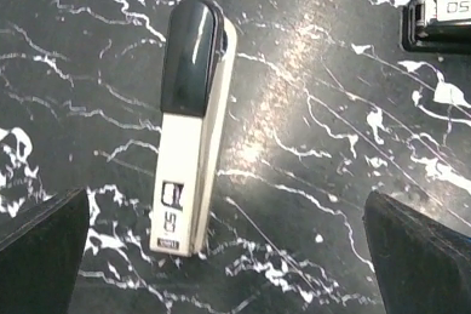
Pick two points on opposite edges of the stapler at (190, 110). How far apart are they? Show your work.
Actual size ≈ 14.2 cm
Opposite edges: (168, 252), (207, 2)
Size in pixels = √((207 − 168)² + (252 − 2)²) = 253 px
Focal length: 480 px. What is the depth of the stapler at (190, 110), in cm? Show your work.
Distance = focal length × actual size ÷ size in pixels = 480 × 14.2 ÷ 253 = 26.9 cm
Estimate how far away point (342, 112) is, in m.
0.303
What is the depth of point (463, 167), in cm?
29.5
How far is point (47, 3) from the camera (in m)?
0.324
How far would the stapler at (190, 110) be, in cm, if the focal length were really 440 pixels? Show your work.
Distance = focal length × actual size ÷ size in pixels = 440 × 14.2 ÷ 253 = 24.7 cm
